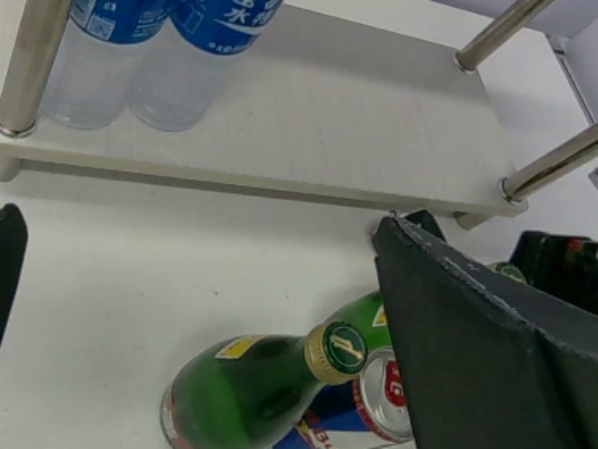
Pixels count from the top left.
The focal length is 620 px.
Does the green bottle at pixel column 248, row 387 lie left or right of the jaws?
right
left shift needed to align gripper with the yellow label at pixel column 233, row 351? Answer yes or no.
no
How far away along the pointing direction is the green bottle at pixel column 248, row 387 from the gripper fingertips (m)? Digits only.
0.034
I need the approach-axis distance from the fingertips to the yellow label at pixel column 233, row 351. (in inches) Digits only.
2.2
